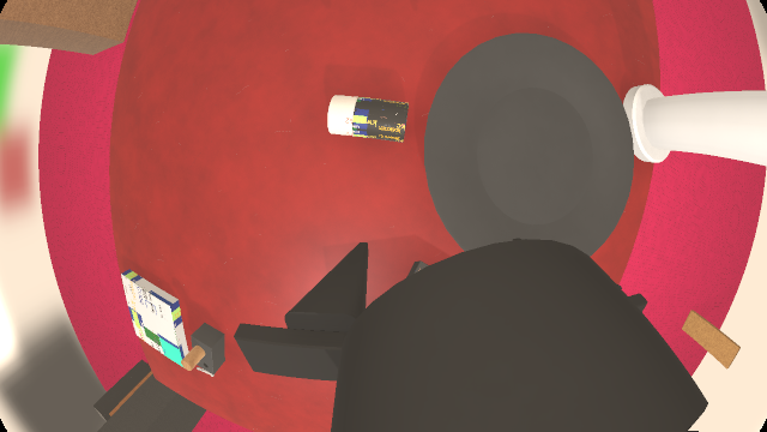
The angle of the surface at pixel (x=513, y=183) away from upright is 90 deg.
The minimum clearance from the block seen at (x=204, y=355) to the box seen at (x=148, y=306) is 43 mm.
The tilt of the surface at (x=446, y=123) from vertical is 67 deg.
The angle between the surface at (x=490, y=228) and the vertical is 68 deg.
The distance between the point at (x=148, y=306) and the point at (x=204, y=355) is 130 mm.
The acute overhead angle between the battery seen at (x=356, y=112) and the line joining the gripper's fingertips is 9 deg.
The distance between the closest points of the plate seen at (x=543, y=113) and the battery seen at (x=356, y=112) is 16 mm.
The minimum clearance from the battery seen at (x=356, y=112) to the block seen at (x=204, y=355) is 300 mm.
